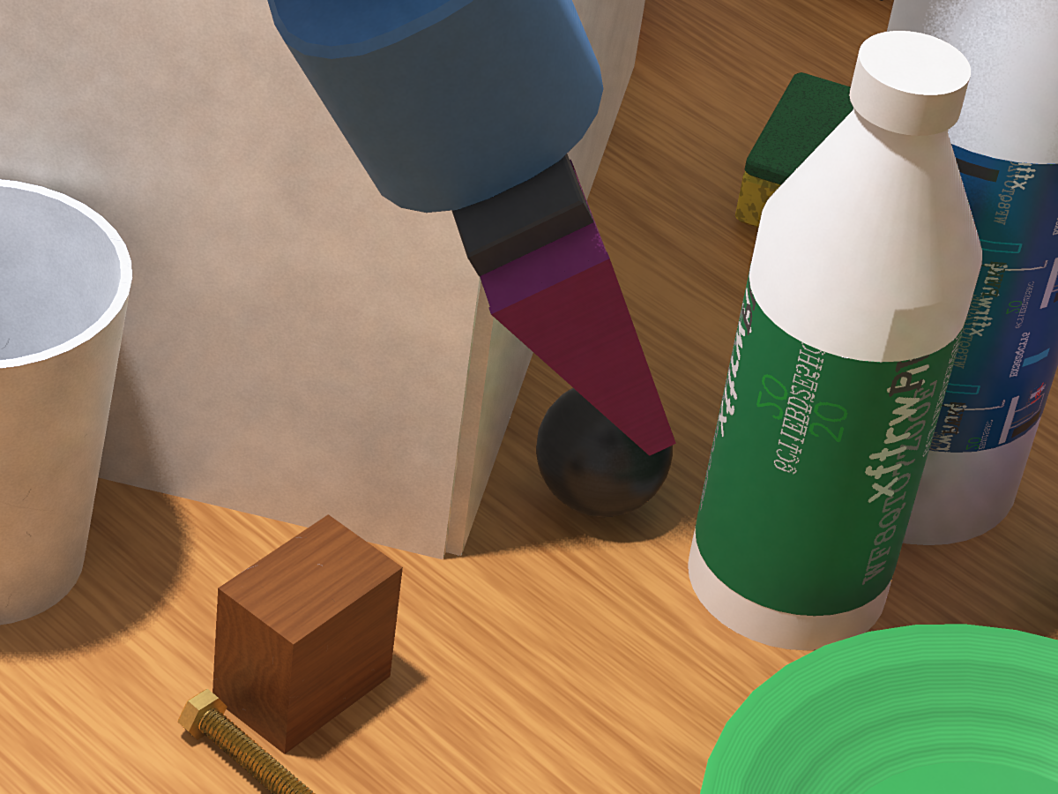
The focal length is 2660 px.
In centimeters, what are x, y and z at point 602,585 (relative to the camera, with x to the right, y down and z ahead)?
(2.3, 5.8, 81.7)

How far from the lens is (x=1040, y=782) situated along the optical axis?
2.527 ft

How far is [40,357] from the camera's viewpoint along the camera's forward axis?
0.70 metres

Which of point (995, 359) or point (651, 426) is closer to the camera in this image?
point (651, 426)

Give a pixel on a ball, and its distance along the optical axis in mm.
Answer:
[595,460], 811 mm

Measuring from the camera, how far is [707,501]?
31.51 inches

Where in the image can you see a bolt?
(237, 744)

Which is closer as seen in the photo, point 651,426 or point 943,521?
point 651,426

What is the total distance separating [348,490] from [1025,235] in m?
0.22

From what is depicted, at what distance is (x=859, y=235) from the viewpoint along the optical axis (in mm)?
714

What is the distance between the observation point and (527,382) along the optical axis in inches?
34.86

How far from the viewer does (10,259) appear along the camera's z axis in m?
0.77

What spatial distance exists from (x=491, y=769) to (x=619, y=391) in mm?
293

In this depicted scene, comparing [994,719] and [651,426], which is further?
[994,719]

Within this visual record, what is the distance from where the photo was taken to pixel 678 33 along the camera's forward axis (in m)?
1.06

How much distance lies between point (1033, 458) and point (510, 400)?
0.18 meters

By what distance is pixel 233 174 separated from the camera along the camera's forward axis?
742 mm

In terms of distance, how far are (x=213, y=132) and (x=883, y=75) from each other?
184 mm

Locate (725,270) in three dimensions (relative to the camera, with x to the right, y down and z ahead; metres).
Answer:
(0.070, -0.045, 0.944)
